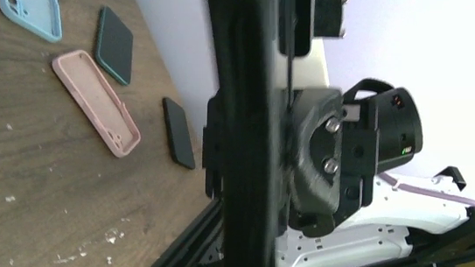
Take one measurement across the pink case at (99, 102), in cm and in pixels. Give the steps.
True size ≈ 15.7 cm
Edge pixels: (65, 54), (132, 148)
Apparent size = √((132 − 65)² + (148 − 54)²) = 115 px
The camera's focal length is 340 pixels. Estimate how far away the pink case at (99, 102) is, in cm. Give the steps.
Distance = focal length × true size ÷ apparent size = 340 × 15.7 ÷ 115 = 46.4 cm
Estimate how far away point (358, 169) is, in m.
0.204
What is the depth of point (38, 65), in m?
0.415
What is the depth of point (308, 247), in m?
0.497
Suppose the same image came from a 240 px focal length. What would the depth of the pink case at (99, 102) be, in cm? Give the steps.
Distance = focal length × true size ÷ apparent size = 240 × 15.7 ÷ 115 = 32.8 cm
